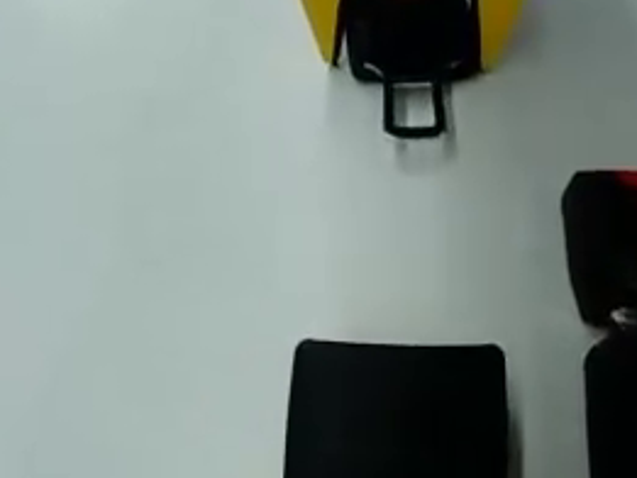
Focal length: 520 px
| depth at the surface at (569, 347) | 14 cm |
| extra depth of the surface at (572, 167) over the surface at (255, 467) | 4 cm |
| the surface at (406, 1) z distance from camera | 20 cm |
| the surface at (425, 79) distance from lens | 20 cm |
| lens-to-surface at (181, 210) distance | 19 cm |
